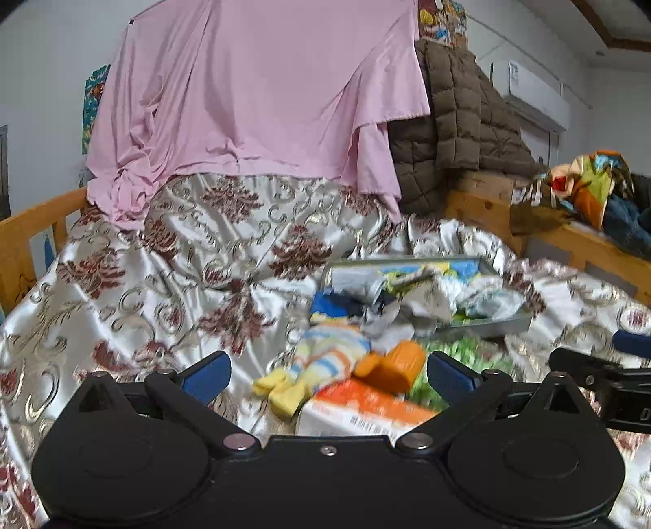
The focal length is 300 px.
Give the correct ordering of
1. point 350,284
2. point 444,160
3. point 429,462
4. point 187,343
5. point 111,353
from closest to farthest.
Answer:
point 429,462
point 111,353
point 187,343
point 350,284
point 444,160

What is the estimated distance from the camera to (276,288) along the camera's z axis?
0.594 m

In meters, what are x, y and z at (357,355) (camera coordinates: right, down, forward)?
(0.031, 0.083, 0.332)

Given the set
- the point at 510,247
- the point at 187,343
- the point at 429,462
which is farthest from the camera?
the point at 510,247

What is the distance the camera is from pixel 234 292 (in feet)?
1.697

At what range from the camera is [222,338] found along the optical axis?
1.294 feet

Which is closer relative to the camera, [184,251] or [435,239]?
[184,251]

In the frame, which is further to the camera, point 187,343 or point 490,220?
point 490,220

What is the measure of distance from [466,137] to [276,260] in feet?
2.090

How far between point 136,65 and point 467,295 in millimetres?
1293

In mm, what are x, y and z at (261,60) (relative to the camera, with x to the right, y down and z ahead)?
(-256, -833, 911)

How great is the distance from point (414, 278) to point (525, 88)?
1647 millimetres

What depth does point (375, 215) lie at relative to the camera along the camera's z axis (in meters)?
0.846

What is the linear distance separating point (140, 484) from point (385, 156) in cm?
98.3

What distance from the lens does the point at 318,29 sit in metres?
0.928

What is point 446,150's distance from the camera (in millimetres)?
782

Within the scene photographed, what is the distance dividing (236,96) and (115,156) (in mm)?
495

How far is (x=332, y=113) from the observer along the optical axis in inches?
42.28

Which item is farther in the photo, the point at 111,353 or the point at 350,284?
the point at 350,284

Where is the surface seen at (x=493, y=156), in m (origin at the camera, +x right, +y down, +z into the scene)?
(0.536, -0.403, 0.826)

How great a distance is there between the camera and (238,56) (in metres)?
0.869

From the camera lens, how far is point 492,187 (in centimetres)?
75.5

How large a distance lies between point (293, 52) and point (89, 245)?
3.290 ft
